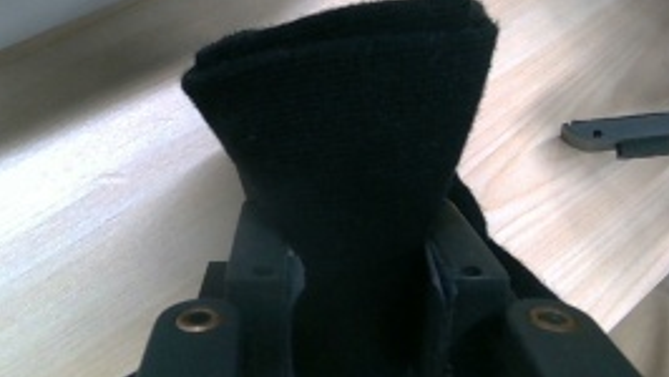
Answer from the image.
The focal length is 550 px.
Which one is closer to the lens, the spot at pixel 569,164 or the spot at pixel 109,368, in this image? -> spot at pixel 109,368
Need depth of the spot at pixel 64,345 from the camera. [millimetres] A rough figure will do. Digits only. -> 147
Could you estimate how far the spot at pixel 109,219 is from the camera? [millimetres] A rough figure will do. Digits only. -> 156
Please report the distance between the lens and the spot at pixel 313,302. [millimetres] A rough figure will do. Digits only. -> 89
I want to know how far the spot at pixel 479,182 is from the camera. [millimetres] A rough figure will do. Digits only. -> 210
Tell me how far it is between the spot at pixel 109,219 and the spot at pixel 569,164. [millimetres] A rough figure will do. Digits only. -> 177
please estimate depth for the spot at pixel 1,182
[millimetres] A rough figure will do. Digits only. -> 146
